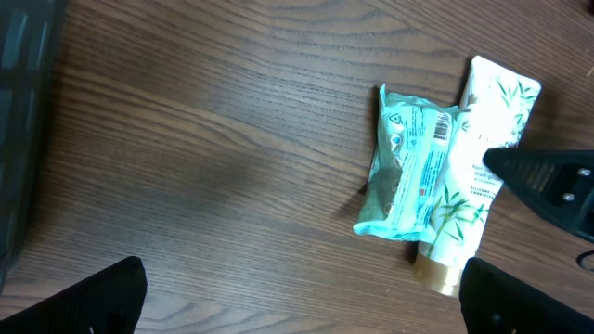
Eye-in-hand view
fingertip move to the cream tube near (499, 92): 0.18 m right, 0.01 m up, 0.21 m forward
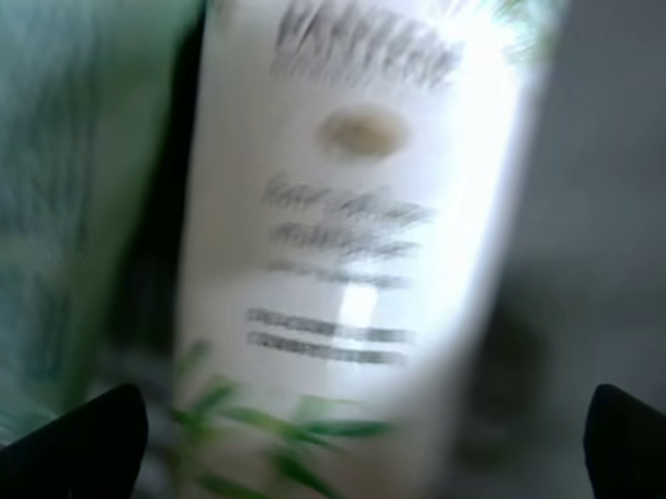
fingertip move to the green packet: 0.06 m left, 0.07 m up, 0.02 m forward
